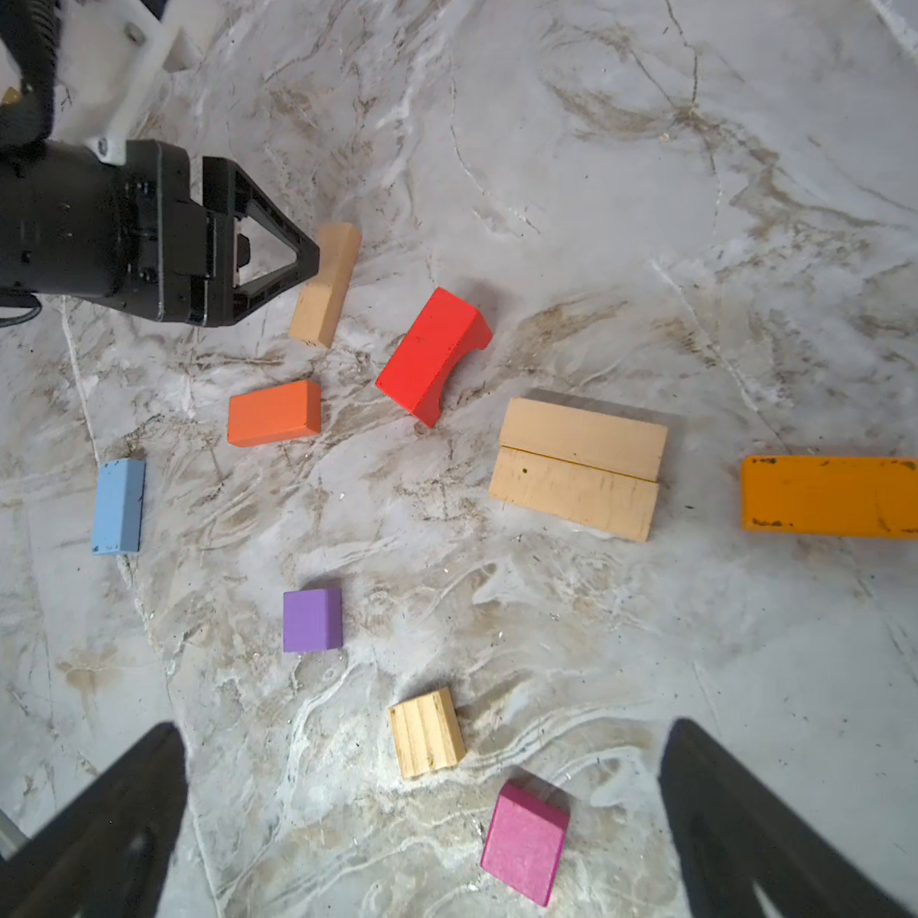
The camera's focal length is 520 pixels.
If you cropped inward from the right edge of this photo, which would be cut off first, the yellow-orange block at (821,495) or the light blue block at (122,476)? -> the yellow-orange block
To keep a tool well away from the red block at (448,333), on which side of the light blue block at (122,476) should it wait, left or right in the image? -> left
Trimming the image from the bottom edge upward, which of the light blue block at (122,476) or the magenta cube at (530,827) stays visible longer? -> the light blue block
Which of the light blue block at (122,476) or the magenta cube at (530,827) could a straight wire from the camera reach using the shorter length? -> the magenta cube
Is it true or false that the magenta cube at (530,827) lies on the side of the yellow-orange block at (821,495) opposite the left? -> false
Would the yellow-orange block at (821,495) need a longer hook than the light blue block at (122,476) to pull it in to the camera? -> no
